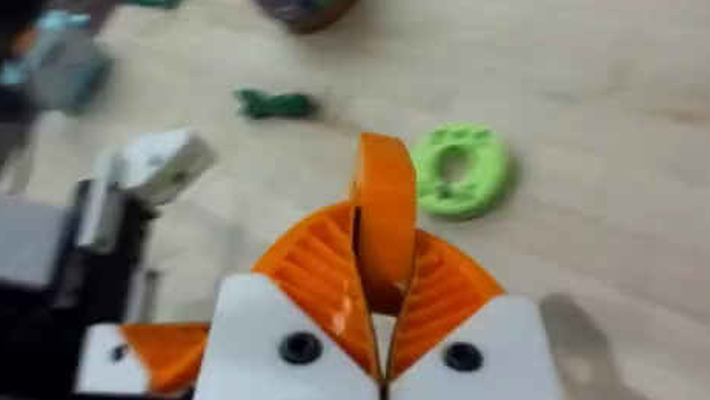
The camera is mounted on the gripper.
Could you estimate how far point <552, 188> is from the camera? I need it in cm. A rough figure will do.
~43 cm

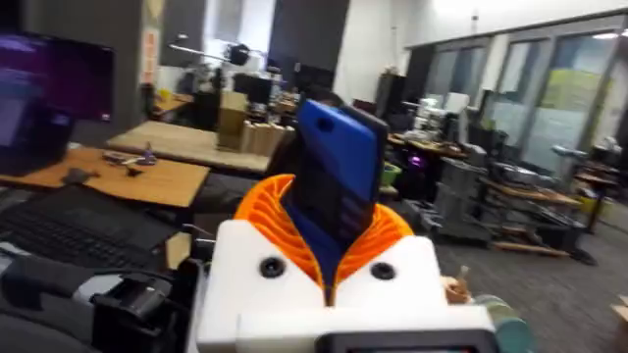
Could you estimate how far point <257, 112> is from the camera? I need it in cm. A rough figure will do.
~536 cm

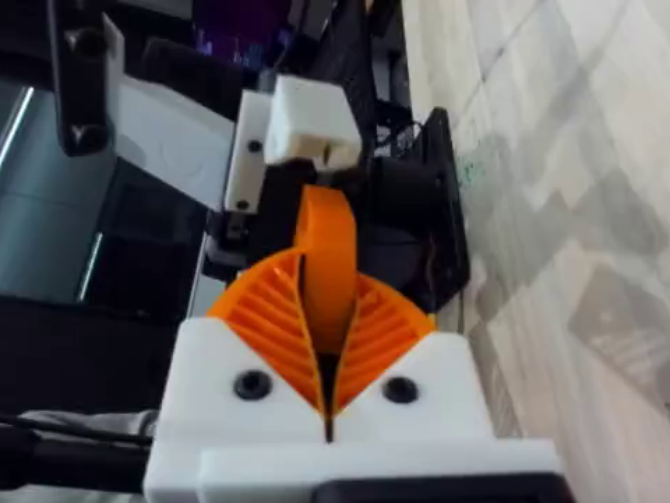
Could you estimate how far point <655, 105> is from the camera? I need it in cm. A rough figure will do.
~26 cm

